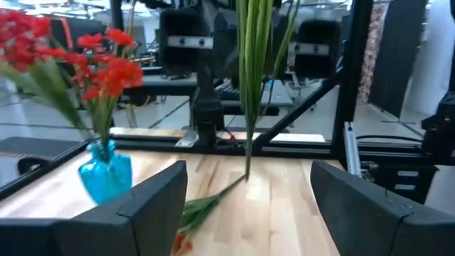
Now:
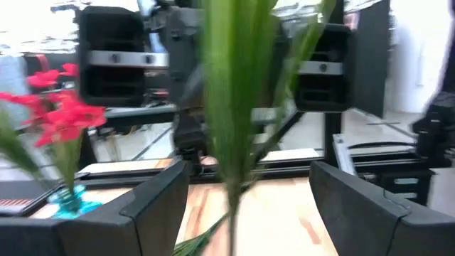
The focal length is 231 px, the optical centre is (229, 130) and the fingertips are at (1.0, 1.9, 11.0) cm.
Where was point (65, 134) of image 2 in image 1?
[108, 90]
